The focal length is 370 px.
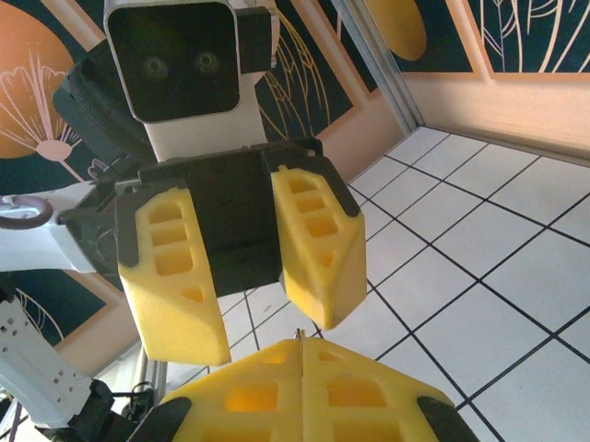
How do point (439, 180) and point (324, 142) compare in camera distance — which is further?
point (324, 142)

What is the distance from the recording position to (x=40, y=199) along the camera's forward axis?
0.291 m

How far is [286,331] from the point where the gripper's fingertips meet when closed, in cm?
49.1

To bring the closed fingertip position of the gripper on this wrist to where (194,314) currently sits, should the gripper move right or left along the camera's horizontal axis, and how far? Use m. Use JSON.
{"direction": "left", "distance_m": 0.029}

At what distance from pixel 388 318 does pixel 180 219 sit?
398mm

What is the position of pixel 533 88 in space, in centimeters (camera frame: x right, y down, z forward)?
(31.5, -17.9, 47.5)

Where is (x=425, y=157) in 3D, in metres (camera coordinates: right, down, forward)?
(0.244, -0.127, 0.679)

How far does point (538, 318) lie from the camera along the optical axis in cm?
35.6

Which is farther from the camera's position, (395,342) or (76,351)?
(76,351)

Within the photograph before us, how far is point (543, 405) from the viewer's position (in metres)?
0.304

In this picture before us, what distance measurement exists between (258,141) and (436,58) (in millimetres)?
569

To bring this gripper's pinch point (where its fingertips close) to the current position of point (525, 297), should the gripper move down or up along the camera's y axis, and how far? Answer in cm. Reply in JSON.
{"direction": "down", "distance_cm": 4.2}

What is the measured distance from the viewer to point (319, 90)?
75.8 cm

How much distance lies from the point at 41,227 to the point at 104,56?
0.138m

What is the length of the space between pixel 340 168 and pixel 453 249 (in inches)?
15.71

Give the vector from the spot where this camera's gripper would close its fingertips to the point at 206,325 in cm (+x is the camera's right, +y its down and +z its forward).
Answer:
(-2.5, -0.8, 0.3)

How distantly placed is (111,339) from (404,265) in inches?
27.62

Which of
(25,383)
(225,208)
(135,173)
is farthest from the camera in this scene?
(25,383)

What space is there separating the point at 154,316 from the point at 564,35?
497 millimetres

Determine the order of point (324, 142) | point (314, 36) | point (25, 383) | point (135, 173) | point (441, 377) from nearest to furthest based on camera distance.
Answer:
point (135, 173)
point (441, 377)
point (25, 383)
point (314, 36)
point (324, 142)

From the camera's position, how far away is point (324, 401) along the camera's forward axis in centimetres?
6.2

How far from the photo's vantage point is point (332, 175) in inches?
5.65

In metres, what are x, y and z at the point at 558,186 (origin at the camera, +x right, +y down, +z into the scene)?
(0.331, -0.048, 0.453)

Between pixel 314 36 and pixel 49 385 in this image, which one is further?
pixel 314 36

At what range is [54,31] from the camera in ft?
1.996

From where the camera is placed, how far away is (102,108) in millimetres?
205

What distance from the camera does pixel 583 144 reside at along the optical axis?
0.465 metres
